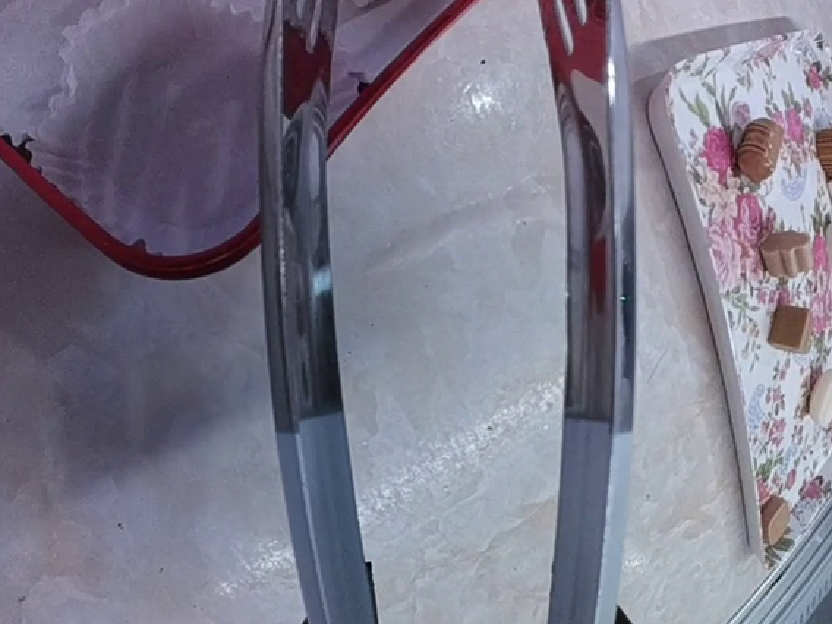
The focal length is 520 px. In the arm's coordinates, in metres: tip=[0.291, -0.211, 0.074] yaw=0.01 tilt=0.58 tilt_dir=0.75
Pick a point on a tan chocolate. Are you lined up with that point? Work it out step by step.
Tan chocolate: at (785, 252)
Spot straight below the gripper: (366, 476)
Gap right in the picture ≈ 0.199 m
Gap up in the picture ≈ 0.074 m
Picture right, in the arm's axes = (cos(yaw), sin(yaw)) = (cos(0.01), sin(0.01)) = (1.000, 0.010)
Picture up, in the arm's axes = (-sin(yaw), cos(yaw)) = (-0.010, 1.000)
Move = gap right × picture right + gap up × picture up = 0.199 × (1.000, 0.010) + 0.074 × (-0.010, 1.000) = (0.198, 0.076) m
Target = tip + move = (0.291, -0.211) + (0.198, 0.076) = (0.489, -0.135) m
Length of the move = √(0.198² + 0.076²) = 0.212 m
Lined up (within 0.02 m)? 0.212 ≥ 0.02, so no
